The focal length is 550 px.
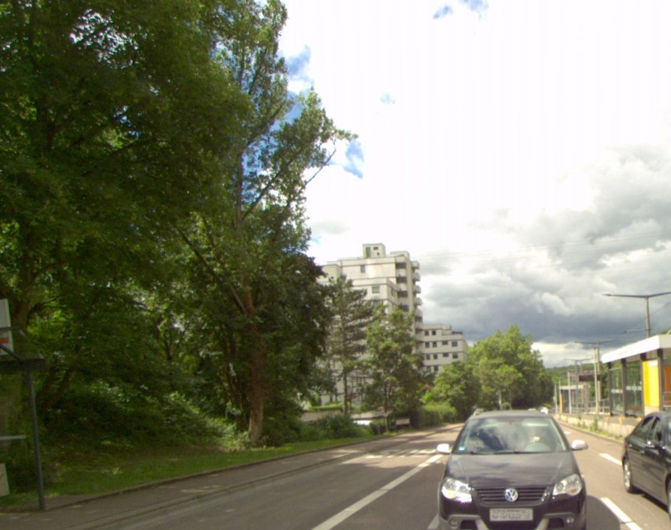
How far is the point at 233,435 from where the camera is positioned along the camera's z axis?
24299 mm

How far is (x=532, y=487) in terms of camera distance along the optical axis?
5.38 meters

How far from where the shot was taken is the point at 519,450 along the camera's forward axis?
7.37 m

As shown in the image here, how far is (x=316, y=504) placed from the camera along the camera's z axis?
990 cm

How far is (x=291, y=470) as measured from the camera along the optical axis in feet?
49.4

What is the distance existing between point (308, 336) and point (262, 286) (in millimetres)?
2732

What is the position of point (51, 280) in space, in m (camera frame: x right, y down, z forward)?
(-5.49, 0.55, 13.72)

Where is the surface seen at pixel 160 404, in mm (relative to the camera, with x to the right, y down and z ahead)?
(-6740, 5739, 24324)

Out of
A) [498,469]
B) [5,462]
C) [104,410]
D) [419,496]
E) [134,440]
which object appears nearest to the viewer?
[498,469]

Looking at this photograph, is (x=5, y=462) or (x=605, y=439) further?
(x=605, y=439)

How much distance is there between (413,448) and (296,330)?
23.4 feet

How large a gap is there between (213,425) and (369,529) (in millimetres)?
19064

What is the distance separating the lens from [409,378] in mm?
40091

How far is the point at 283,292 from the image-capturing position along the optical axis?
2497cm

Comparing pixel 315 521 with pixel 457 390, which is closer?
pixel 315 521

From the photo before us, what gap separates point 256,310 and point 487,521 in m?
19.3

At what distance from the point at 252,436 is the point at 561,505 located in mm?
20042

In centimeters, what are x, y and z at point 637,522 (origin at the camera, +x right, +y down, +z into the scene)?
(407, 342, 627)

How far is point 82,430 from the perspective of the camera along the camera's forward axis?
20.9 metres

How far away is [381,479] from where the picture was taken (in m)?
12.9

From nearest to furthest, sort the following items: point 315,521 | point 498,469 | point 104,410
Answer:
point 498,469, point 315,521, point 104,410

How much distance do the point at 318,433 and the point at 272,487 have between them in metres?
21.2
